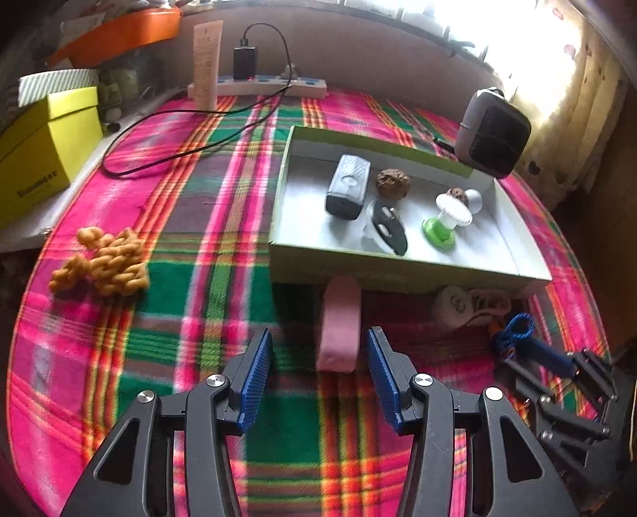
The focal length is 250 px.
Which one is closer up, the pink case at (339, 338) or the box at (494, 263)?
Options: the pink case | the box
the pink case
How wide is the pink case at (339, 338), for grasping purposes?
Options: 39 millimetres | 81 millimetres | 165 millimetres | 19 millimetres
19 millimetres
